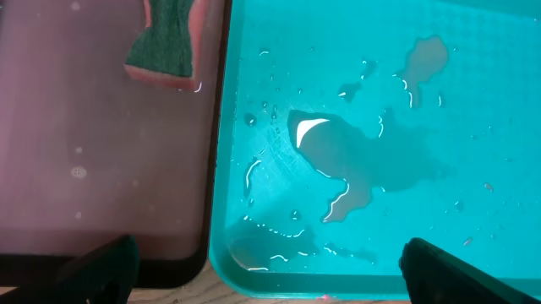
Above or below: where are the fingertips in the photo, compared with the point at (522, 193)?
Below.
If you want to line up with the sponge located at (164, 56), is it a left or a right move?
Left.
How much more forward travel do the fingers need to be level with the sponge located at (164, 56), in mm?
About 144 mm.
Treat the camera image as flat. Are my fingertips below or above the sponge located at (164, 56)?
Below.
